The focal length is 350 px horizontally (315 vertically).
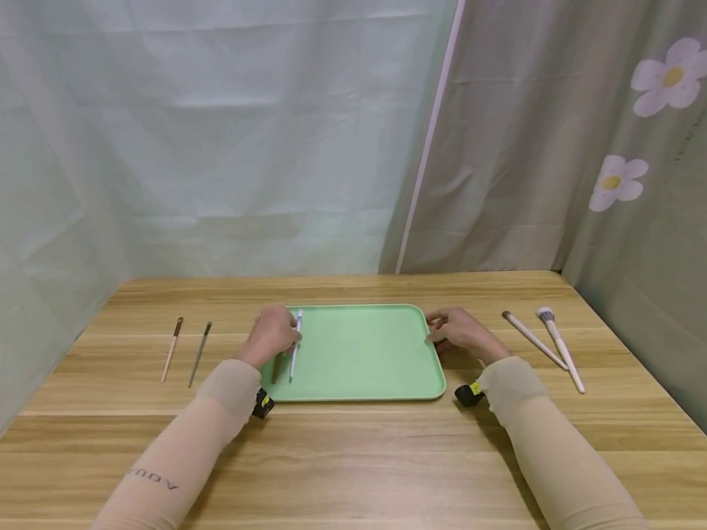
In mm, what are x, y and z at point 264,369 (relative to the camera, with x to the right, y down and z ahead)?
(-151, 196, 574)

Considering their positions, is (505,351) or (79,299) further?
(79,299)

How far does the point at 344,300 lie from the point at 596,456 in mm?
440

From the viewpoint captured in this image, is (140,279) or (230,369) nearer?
(230,369)

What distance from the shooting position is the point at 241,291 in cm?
74.5

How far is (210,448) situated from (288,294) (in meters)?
0.404

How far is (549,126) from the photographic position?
643mm

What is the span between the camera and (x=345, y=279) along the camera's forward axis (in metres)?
0.801

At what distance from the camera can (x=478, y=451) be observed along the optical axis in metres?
0.492

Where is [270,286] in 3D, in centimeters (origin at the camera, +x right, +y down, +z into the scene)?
(-18.6, 5.4, 76.4)

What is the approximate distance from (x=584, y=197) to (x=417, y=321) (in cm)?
43.8

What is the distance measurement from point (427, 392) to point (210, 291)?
493mm

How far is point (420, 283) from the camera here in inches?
30.70

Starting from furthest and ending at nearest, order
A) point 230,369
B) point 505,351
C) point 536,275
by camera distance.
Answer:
point 536,275
point 505,351
point 230,369

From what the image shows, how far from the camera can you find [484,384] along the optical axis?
19.70 inches

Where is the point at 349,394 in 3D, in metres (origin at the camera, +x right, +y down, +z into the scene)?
(-0.007, 0.224, 0.542)

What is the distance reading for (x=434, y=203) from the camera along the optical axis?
69.3 cm

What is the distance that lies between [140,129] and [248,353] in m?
0.460

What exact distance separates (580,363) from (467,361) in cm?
18.0

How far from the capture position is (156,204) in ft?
2.145

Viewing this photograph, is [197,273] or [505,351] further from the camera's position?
[197,273]

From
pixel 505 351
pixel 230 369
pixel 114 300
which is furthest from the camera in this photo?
pixel 114 300

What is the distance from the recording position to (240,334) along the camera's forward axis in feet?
2.104
